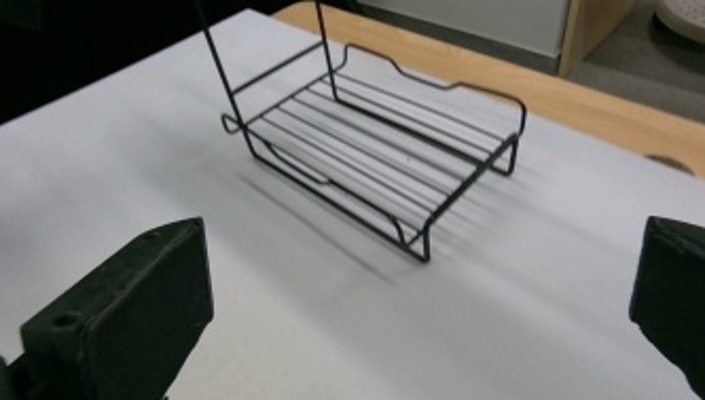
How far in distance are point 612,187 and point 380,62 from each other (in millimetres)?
278

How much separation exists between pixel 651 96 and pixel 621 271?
53.65 inches

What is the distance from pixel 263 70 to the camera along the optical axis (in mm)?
528

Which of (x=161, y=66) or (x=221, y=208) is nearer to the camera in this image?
(x=221, y=208)

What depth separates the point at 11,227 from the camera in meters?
0.40

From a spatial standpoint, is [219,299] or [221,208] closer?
[219,299]

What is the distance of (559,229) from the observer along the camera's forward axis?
1.026ft

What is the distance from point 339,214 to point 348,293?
0.07 m

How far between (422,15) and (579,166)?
1.53 meters

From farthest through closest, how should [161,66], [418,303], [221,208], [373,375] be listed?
[161,66] → [221,208] → [418,303] → [373,375]

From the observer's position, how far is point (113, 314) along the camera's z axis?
0.06 m

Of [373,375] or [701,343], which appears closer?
[701,343]

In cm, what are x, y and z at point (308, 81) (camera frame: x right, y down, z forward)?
(-4.7, -12.7, 49.8)

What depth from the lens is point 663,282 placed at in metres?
0.08

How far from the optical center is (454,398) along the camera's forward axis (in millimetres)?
244

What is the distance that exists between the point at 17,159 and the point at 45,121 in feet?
0.21

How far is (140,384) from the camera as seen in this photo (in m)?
0.07

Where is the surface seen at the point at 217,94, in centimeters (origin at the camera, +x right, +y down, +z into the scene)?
(-14.5, -11.4, 50.5)

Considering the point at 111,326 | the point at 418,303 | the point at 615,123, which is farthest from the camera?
the point at 615,123

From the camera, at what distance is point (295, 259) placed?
1.077 feet

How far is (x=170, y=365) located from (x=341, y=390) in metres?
0.20

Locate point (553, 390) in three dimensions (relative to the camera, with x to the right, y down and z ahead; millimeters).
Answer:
(108, 102, 239)

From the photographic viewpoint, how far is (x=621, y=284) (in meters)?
0.28
